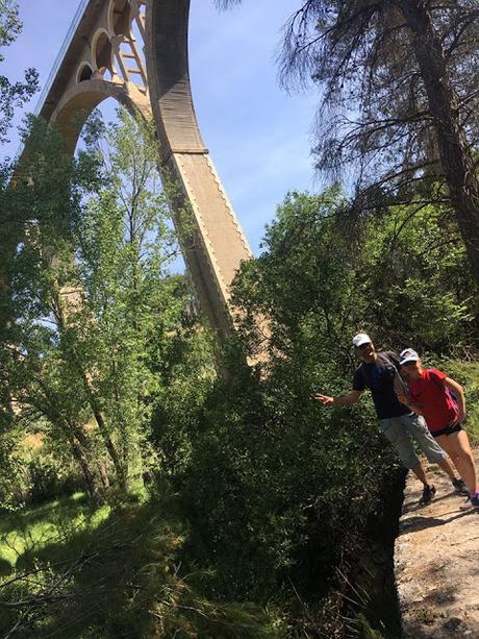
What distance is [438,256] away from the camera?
809cm

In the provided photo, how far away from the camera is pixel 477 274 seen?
5.57 m

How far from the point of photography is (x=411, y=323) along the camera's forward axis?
7727 millimetres

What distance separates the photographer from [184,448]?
8086 mm

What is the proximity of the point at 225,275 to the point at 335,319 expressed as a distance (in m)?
7.65

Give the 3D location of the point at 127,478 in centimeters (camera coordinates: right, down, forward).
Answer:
(-197, 280, 950)

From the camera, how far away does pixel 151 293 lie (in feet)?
36.3

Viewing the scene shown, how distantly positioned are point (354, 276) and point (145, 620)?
4.95m

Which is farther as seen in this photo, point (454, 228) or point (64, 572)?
point (454, 228)

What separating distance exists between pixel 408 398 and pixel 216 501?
3.30 meters

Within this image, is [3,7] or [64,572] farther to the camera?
[3,7]

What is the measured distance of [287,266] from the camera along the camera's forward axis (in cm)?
778

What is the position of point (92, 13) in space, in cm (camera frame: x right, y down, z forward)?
(-602, -1250, 2203)

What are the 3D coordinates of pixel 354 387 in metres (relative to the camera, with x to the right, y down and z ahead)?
(0.97, 0.57, 4.56)

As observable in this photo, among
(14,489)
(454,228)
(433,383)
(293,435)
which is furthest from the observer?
(14,489)

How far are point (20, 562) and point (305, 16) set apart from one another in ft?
28.1

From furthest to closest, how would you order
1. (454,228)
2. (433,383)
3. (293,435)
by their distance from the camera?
(454,228), (293,435), (433,383)

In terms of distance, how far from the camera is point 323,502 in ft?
20.1

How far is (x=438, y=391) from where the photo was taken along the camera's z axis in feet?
13.0

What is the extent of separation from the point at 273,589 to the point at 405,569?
2.57 m

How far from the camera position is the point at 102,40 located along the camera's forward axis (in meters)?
23.7

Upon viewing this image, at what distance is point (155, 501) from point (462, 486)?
14.3 ft

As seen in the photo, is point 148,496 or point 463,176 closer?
point 463,176
